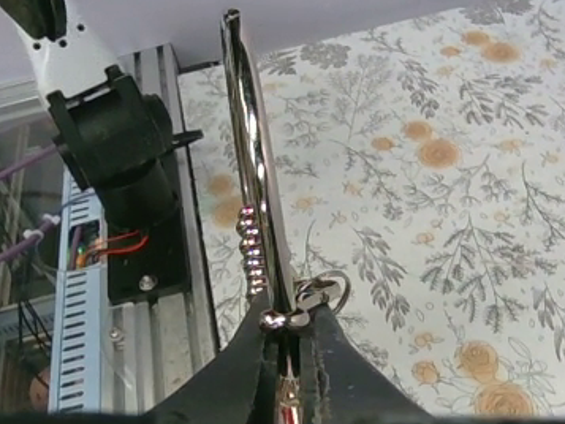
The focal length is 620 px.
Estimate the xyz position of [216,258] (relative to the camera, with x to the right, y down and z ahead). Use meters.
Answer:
(-0.057, 0.041, 0.541)

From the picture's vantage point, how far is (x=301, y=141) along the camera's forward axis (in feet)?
2.08

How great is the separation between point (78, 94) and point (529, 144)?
0.40 meters

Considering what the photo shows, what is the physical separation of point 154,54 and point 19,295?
0.37m

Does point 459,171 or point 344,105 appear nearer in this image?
point 459,171

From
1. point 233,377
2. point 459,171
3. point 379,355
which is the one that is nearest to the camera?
point 233,377

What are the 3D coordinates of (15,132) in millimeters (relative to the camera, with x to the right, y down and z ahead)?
(-327, -97, 765)

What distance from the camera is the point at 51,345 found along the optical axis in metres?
0.51

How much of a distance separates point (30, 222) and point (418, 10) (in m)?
0.56

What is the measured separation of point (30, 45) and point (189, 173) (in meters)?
0.21

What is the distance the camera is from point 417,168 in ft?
1.90

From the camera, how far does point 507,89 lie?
0.64 m

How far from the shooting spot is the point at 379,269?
0.51m

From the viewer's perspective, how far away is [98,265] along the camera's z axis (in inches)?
21.93

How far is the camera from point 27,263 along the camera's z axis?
0.58 m

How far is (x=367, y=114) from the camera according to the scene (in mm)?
646

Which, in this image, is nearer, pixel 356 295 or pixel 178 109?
pixel 356 295

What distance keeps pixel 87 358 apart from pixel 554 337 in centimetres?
35.4

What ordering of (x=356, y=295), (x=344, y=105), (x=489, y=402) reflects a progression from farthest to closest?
(x=344, y=105) > (x=356, y=295) > (x=489, y=402)

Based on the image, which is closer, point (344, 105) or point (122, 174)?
point (122, 174)

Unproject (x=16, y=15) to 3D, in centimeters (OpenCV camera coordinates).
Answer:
(-4.9, -3.6, 11.6)

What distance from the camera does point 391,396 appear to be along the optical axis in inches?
3.33

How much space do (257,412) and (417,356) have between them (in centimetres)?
38.8
